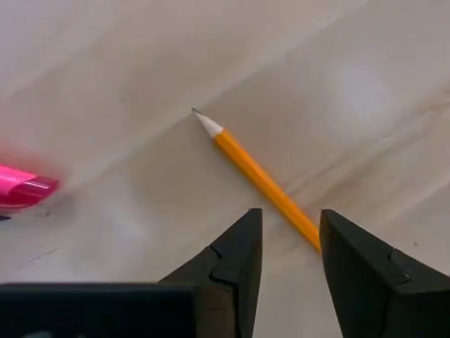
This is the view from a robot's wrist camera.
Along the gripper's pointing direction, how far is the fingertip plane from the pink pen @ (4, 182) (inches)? 0.5 inches.
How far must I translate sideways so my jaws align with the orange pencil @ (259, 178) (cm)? Left: 1.4 centimetres.
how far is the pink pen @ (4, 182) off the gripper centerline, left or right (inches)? Left: 4.5 inches.
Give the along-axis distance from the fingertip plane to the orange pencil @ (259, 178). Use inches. 1.1 inches.
